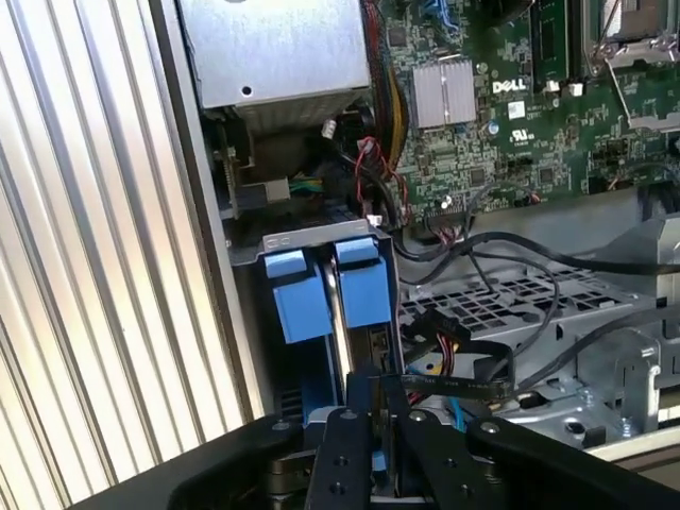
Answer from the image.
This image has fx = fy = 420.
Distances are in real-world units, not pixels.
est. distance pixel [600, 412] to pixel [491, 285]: 12 cm
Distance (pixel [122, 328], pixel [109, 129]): 14 cm
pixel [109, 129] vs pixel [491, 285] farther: pixel [491, 285]
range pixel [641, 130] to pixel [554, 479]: 36 cm
